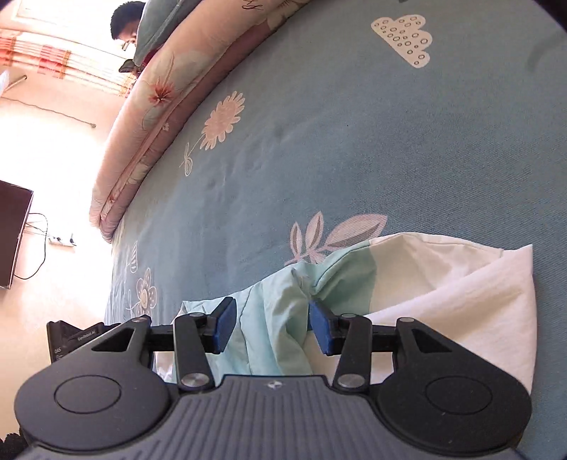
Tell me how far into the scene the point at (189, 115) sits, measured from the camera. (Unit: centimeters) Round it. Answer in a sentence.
Along the camera's viewing axis, the point at (189, 115) is 67 cm out.

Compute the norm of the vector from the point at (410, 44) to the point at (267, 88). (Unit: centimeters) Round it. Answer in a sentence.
As the crow flies, the point at (410, 44) to the point at (267, 88) is 26 cm.

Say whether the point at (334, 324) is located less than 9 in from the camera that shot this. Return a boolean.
true

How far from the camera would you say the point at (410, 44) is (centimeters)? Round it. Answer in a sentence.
The depth of the point at (410, 44) is 22 cm.

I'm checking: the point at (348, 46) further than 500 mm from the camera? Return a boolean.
false

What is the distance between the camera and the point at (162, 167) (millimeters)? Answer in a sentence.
Seen from the camera, the point at (162, 167) lies at a depth of 702 mm.

